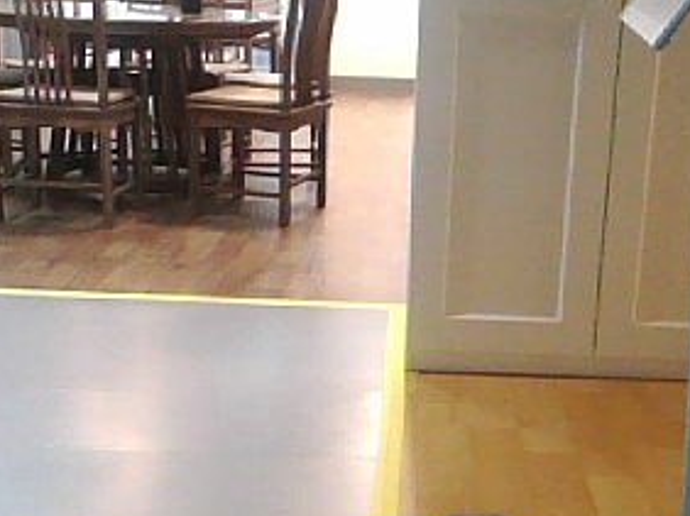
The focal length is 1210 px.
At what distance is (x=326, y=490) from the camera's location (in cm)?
231.5

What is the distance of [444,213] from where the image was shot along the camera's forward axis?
2.87 m

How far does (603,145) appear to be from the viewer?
279.0 centimetres

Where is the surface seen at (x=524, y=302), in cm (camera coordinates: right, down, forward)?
(44.1, 11.0, 289.8)

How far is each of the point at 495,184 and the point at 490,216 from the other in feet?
0.26

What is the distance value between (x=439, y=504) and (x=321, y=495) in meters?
0.23

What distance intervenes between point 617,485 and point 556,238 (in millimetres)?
722

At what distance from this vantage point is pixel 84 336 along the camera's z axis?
3188 mm

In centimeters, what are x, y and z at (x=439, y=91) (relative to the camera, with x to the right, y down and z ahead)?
(22.3, -38.3, 279.9)

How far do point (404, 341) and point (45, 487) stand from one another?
108.1 centimetres

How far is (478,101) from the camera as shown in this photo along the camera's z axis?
279.5cm

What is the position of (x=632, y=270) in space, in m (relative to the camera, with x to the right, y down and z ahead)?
(0.697, 0.031, 2.862)

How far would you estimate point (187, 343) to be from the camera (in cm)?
313.7

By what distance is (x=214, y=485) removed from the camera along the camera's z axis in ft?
7.70

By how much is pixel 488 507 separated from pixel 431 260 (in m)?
0.80

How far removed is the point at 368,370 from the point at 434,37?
0.81m

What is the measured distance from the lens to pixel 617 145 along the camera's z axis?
278.7 centimetres

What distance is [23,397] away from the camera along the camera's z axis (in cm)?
279.2
